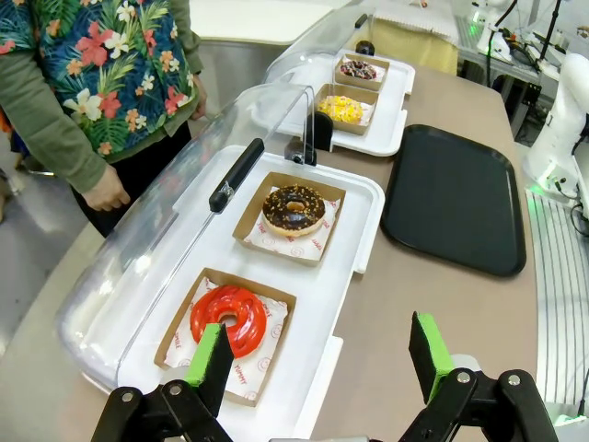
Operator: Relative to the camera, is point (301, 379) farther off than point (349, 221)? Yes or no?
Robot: no
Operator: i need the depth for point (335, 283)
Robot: 17.6 inches
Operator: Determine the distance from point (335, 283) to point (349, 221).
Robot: 4.4 inches
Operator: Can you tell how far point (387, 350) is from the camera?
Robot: 15.4 inches
